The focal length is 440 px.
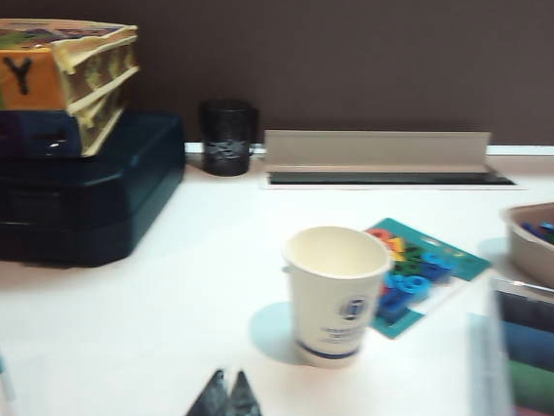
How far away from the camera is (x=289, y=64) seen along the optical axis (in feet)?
2.231

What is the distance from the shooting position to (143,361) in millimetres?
322

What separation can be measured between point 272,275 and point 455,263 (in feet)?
0.624

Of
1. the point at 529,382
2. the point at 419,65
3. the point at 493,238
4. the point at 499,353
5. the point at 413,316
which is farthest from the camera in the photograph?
the point at 419,65

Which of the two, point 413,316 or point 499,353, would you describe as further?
point 413,316

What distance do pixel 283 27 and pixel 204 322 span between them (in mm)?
467

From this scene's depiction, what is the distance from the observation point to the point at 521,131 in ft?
2.528

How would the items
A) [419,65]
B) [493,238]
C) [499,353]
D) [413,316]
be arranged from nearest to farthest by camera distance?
1. [499,353]
2. [413,316]
3. [493,238]
4. [419,65]

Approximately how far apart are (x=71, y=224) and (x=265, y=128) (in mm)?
391

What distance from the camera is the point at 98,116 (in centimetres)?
48.7

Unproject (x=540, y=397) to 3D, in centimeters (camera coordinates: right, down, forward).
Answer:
(15.5, 11.2, 26.2)

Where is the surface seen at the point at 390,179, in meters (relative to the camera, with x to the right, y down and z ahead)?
(0.173, -0.044, 0.675)

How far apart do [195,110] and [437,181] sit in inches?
15.31

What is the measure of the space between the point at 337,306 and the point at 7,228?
12.43 inches

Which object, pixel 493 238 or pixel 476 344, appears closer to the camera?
pixel 476 344

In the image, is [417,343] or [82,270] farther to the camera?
[82,270]

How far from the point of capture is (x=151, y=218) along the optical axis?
49.9 cm

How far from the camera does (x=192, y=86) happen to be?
26.83 inches

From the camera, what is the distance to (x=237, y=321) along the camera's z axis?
0.365 metres

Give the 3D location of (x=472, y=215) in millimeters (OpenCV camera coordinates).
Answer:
(249, 9, 570)

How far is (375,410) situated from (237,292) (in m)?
0.159

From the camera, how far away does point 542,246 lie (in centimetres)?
40.8

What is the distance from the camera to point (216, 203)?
0.571 meters
